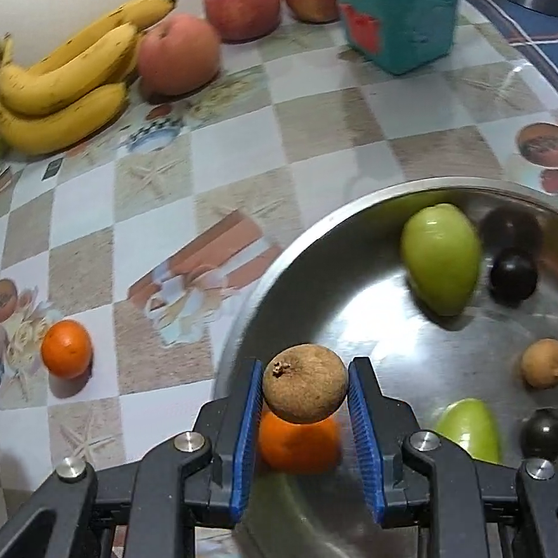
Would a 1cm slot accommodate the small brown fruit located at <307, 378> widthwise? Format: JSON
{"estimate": false}

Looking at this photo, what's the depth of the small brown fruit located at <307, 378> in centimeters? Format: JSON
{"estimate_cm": 11.0}

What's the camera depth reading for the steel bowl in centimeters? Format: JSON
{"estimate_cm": 20.3}

